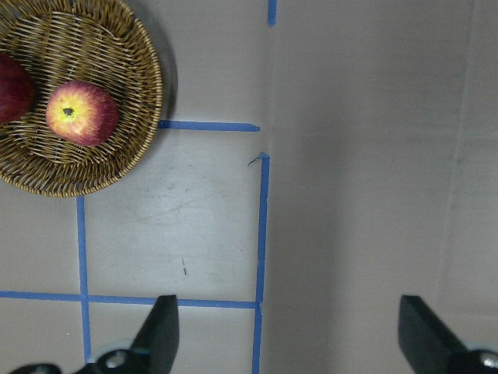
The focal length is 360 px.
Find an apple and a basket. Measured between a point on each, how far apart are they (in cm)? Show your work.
Apple: pixel (82, 112), depth ≈ 37.3 cm
Basket: pixel (117, 47), depth ≈ 42.6 cm
Gap in the image plane ≈ 9.0 cm
Depth gap = 42.6 − 37.3 = 5.3 cm
Distance = √(gap in the image plane² + depth gap²) = √(9.0² + 5.3²) = 10.4 cm
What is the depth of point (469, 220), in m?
0.464
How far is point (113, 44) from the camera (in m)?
0.426
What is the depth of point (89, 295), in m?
0.484
